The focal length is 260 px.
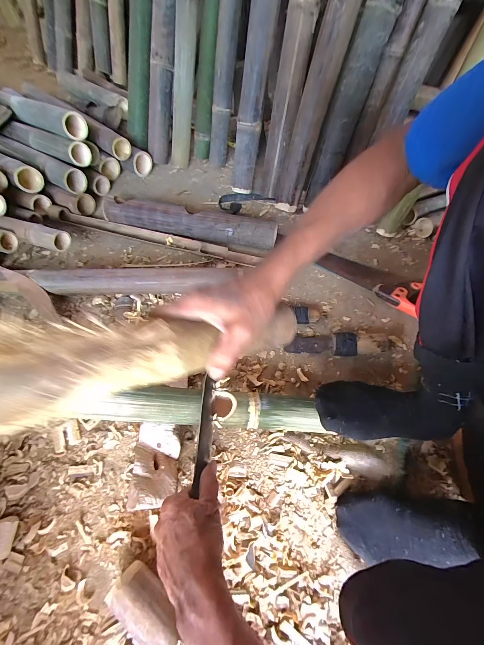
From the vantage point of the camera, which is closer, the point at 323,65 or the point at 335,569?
the point at 335,569

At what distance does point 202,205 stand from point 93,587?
2.912ft

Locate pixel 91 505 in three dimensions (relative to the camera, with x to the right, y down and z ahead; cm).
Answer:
(-24.0, 29.2, 41.8)

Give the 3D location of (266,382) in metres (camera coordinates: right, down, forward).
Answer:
(0.050, 0.122, 0.529)

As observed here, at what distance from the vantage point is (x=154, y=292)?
62.8 centimetres

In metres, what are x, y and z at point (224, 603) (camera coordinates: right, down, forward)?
(-0.016, 0.259, 0.242)

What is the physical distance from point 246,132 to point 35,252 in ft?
2.198

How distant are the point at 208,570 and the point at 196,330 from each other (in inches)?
9.46

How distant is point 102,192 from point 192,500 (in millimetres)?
921

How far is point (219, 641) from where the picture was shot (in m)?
0.218

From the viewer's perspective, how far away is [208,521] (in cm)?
30.9

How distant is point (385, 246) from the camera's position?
75.1 centimetres

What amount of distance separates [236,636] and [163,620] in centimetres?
17.2

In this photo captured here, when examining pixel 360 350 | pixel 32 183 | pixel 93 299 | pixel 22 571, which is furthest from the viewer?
pixel 32 183

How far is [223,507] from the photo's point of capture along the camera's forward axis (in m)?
0.418

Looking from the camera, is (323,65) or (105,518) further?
(323,65)

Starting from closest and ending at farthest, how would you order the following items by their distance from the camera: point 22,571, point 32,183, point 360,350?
point 22,571 < point 360,350 < point 32,183

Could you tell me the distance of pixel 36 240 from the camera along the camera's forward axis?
1.986 ft

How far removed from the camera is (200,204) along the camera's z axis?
84.0cm

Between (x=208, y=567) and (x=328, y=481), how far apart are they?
248mm

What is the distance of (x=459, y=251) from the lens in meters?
0.209

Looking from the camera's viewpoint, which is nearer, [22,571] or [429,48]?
[22,571]

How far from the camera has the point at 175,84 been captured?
0.784 meters
